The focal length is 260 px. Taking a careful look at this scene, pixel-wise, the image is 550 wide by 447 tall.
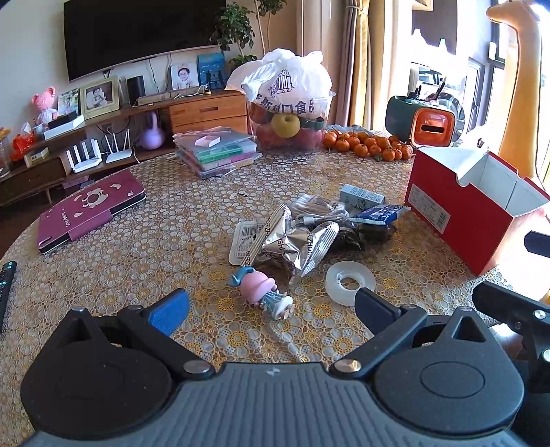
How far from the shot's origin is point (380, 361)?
0.06m

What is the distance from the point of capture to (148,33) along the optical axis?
1.23 metres

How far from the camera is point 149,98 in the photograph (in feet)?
4.66

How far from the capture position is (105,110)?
1.44 meters

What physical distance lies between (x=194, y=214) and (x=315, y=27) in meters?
1.61

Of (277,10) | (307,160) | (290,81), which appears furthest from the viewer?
(277,10)

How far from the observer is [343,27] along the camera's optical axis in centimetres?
123.8

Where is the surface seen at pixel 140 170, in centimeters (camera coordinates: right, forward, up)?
(-32.9, 57.3, 14.7)

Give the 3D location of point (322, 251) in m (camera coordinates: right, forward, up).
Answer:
(0.059, 0.297, -0.026)

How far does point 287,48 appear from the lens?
1510mm

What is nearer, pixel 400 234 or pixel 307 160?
pixel 400 234

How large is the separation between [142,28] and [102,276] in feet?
5.91

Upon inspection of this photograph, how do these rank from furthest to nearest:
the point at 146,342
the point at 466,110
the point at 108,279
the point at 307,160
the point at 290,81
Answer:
the point at 466,110 → the point at 307,160 → the point at 290,81 → the point at 108,279 → the point at 146,342

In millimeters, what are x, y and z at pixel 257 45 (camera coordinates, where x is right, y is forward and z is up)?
(-104, 1446, 1261)

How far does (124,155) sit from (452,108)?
2542 mm

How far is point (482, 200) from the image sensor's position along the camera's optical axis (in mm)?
261

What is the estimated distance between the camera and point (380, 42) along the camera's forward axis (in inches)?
48.12

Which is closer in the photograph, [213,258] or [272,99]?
[213,258]

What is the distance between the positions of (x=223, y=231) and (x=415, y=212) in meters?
0.33

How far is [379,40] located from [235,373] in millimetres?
1836

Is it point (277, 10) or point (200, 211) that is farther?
point (277, 10)

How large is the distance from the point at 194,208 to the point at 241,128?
4.489 feet

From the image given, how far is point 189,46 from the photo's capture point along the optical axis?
1.40 m
